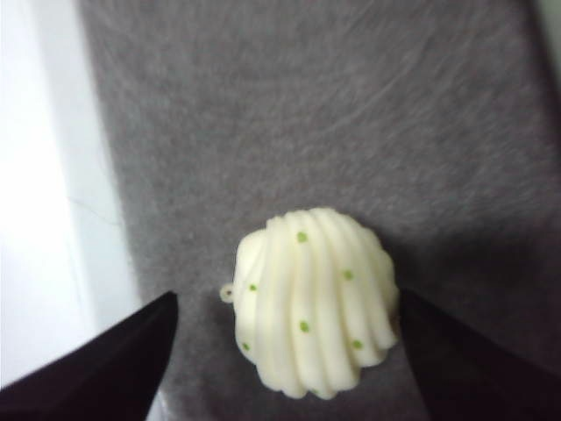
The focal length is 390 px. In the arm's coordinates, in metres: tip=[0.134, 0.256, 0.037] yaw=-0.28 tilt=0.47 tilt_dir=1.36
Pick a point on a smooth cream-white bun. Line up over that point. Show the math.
Smooth cream-white bun: pixel (312, 293)
Where the gripper would land: (290, 304)
Error right in the picture ≈ 0.006 m
Error up in the picture ≈ 0.005 m
Picture right, in the arm's axes = (cos(yaw), sin(yaw)) = (cos(-0.28), sin(-0.28)) = (0.961, -0.276)
Picture up, in the arm's axes = (-sin(yaw), cos(yaw)) = (0.276, 0.961)
Move = error right × picture right + error up × picture up = 0.006 × (0.961, -0.276) + 0.005 × (0.276, 0.961) = (0.007, 0.003) m
Goal = tip + move = (0.134, 0.256) + (0.007, 0.003) = (0.141, 0.259) m
Distance to move = √(0.007² + 0.003²) = 0.008 m
Lined up before moving (within 0.02 m)? 0.008 < 0.02, so yes
